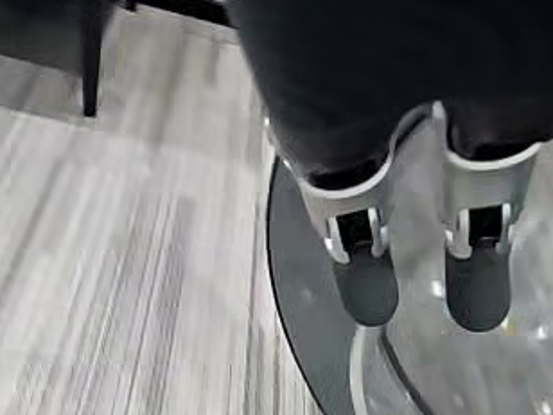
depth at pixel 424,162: 6.8in
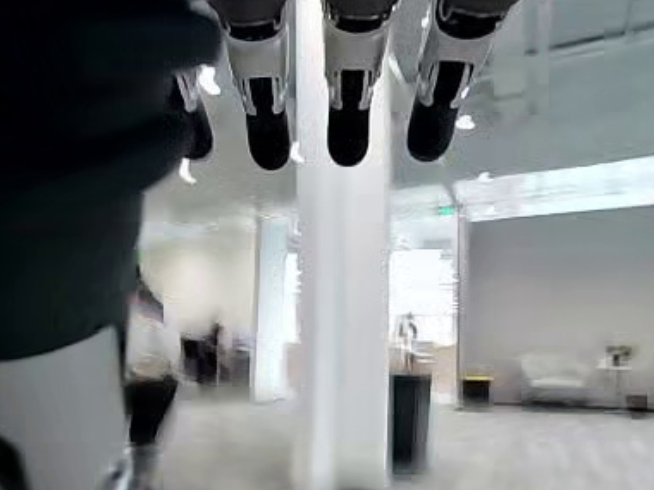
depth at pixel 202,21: 2.6in
